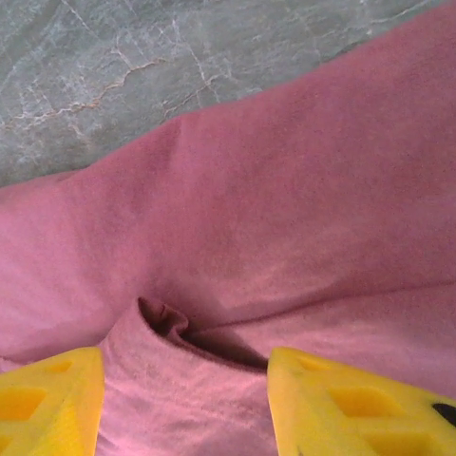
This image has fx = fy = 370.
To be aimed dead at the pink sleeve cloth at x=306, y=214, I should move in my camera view up.
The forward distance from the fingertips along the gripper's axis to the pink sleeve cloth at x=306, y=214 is 1.5 cm.
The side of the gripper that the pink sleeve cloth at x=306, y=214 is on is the right.
